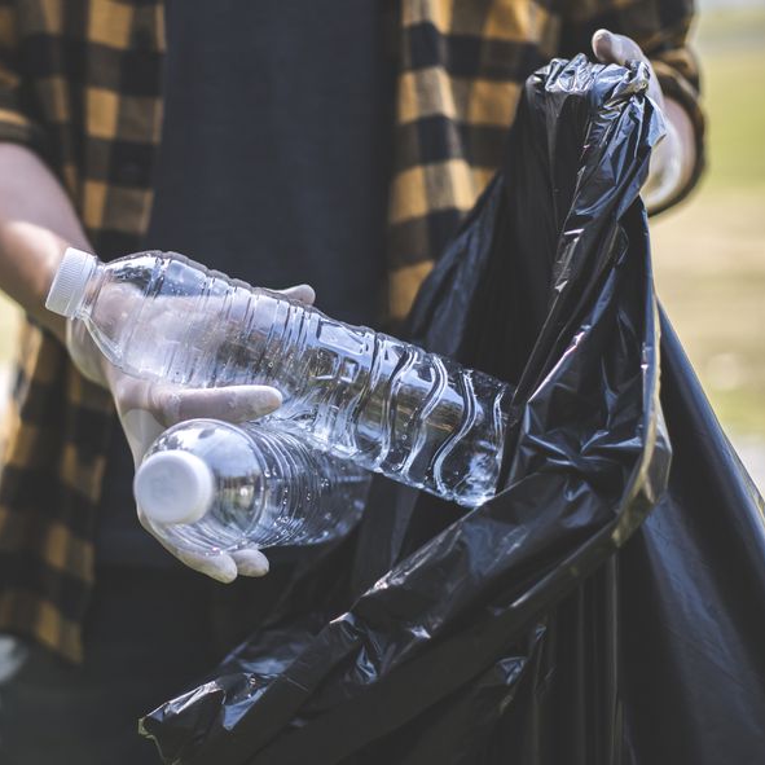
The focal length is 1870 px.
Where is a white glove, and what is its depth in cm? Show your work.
Location: (170, 412)
Opposite edges: (123, 298), (245, 575)
Apparent size = √((245 − 123)² + (575 − 298)²) = 303 px
Actual size ≈ 12.5 cm
Depth = focal length × actual size / apparent size = 1870 × 12.5 / 303 = 77.1 cm
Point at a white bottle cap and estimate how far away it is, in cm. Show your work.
Location: (174, 487)
Opposite edges: (133, 482), (214, 492)
Apparent size = √((214 − 133)² + (492 − 482)²) = 82 px
Actual size ≈ 3.1 cm
Depth = focal length × actual size / apparent size = 1870 × 3.1 / 82 = 70.7 cm
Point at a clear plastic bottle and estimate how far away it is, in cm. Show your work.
Location: (302, 361)
Opposite edges: (57, 272), (500, 451)
Apparent size = √((500 − 57)² + (451 − 272)²) = 478 px
Actual size ≈ 21.3 cm
Depth = focal length × actual size / apparent size = 1870 × 21.3 / 478 = 83.3 cm
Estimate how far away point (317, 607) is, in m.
0.851
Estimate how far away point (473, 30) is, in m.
0.938
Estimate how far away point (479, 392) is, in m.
0.821
